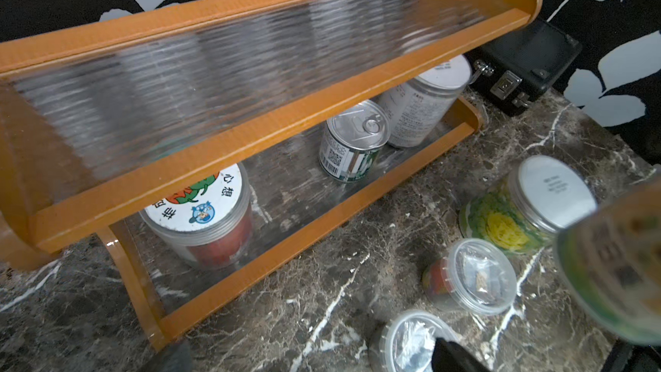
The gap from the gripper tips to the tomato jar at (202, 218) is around 13.1 cm.
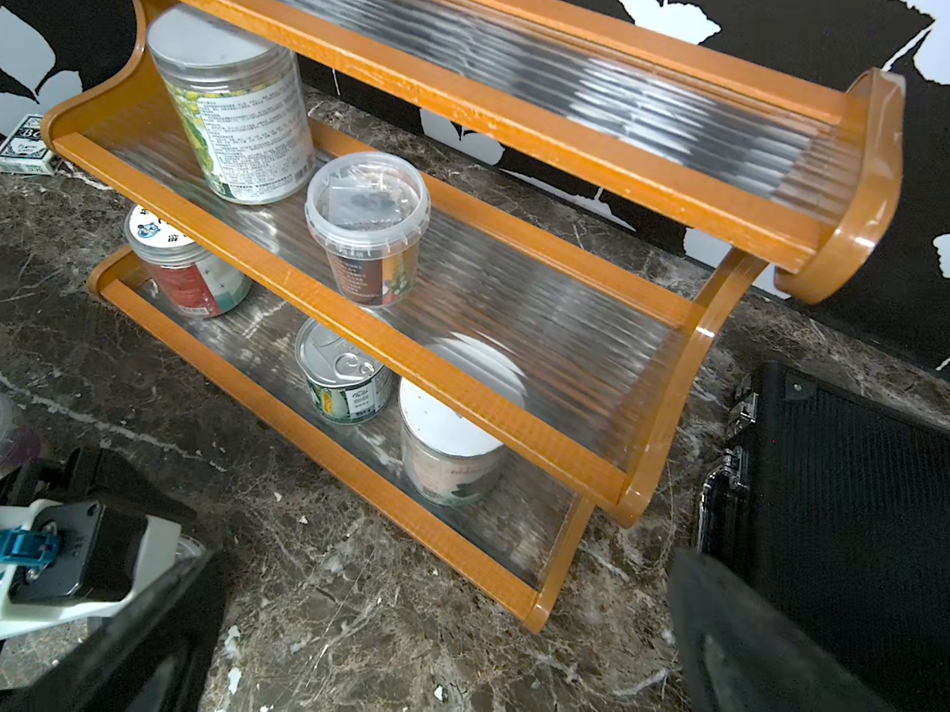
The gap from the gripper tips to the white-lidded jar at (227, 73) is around 27.6 cm.
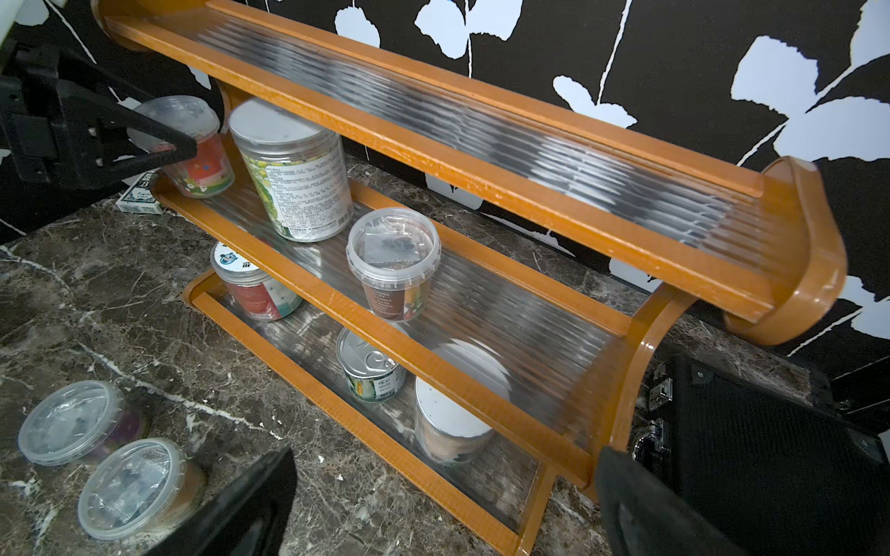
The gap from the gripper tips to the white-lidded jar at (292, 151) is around 23.8 cm.
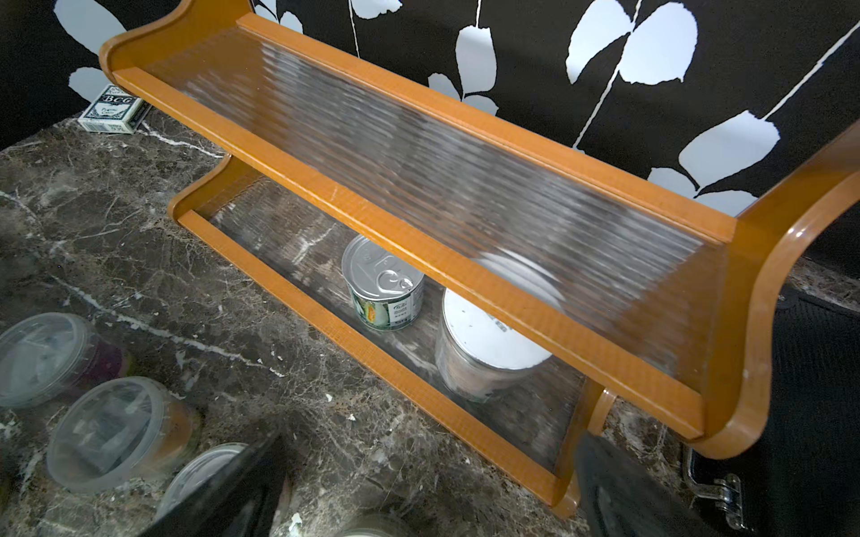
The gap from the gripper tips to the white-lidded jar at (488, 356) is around 10.2 cm.
